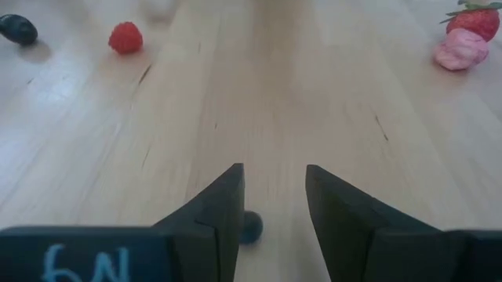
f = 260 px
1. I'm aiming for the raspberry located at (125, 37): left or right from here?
Left, that's it.
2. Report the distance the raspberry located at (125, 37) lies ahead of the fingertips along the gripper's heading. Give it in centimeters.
I'd say 13.0 centimeters.
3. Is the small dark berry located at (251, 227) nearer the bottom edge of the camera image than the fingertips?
Yes.
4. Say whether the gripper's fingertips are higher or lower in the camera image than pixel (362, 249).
The gripper's fingertips are higher in the camera image.
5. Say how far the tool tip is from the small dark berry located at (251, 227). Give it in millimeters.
About 24 millimeters.
